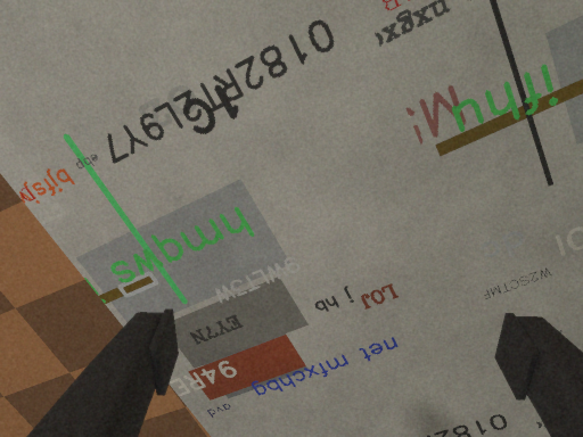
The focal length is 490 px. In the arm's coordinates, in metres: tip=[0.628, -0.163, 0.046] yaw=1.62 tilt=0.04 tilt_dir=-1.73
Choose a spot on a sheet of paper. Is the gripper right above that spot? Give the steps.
Sheet of paper: at (312, 195)
Spot straight below the gripper: (330, 213)
Error right in the image ~ -0.007 m
Error up in the image ~ 0.006 m
Image right, in the arm's axes = (cos(yaw), sin(yaw)) = (cos(1.62), sin(1.62)) = (-0.049, 0.999)
Image up, in the arm's axes = (-sin(yaw), cos(yaw)) = (-0.999, -0.049)
Move = error right * image right + error up * image up = -0.007 * (-0.049, 0.999) + 0.006 * (-0.999, -0.049) = (-0.006, -0.007) m
New position = tip + move = (0.628, -0.163) + (-0.006, -0.007) = (0.622, -0.170) m
Distance to move = sqrt((-0.006)**2 + (-0.007)**2) = 0.009 m
Lined up (within 0.02 m)? 0.009 < 0.02, so yes
